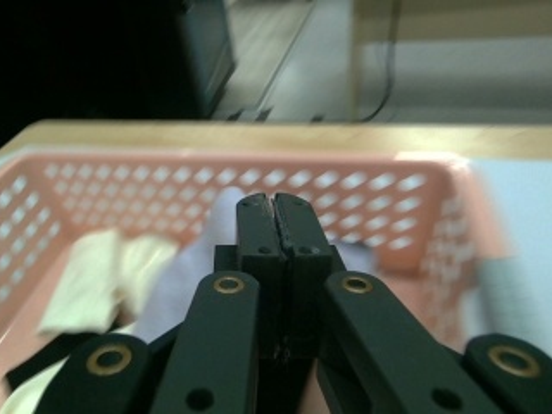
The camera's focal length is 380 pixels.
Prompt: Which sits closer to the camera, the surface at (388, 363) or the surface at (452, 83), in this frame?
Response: surface at (388, 363)

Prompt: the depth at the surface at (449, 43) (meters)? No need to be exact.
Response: 2.04

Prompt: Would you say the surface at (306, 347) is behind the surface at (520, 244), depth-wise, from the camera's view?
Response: no

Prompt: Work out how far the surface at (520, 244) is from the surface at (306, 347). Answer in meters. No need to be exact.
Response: 0.23

